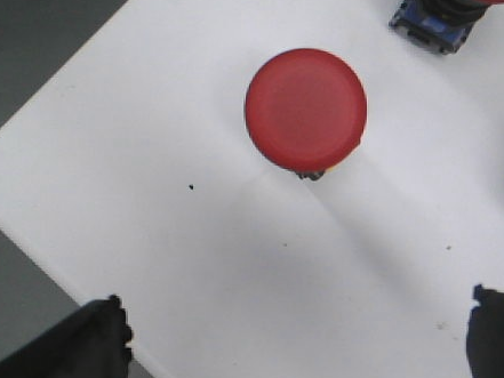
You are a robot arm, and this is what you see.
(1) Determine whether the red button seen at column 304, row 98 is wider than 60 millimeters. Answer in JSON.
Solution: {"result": false}
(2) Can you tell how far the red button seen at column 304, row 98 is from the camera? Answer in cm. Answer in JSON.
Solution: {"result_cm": 17.1}
